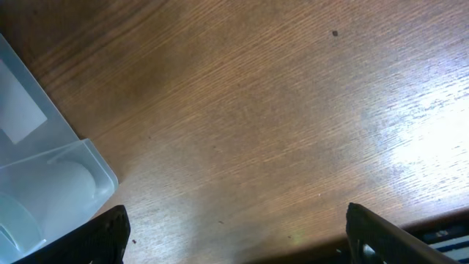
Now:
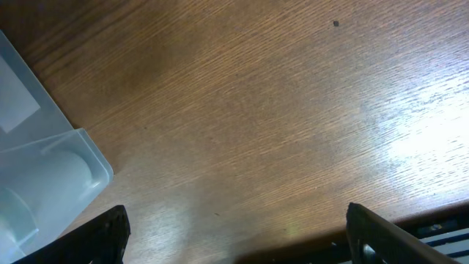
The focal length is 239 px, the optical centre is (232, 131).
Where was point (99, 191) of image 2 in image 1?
[104, 201]
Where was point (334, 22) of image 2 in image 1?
[333, 32]
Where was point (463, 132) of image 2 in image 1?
[465, 137]
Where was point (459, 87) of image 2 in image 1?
[460, 93]
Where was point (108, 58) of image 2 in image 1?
[113, 70]
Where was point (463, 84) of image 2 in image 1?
[463, 90]
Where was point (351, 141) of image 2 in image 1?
[353, 148]
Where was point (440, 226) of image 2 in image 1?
[446, 233]
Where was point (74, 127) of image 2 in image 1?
[80, 138]
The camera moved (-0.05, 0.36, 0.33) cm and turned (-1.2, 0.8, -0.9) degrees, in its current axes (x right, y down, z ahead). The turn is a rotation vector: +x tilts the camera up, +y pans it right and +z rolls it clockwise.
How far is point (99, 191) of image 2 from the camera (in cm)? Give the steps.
Match in image 1: (104, 201)
Lens distortion: small
Corrected for the turn = (104, 201) rotated by (1.2, -0.8, 0.9) degrees = (99, 194)
Parallax in y = 194 - 191 = 3 px, too small to triangulate
Estimated depth ~ 28.4 cm
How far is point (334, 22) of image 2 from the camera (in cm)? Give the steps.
Match in image 1: (333, 32)
Lens distortion: small
Corrected for the turn = (333, 32) rotated by (1.2, -0.8, 0.9) degrees = (332, 28)
Parallax in y = 28 - 22 = 6 px, too small to triangulate
Estimated depth ~ 20.0 cm
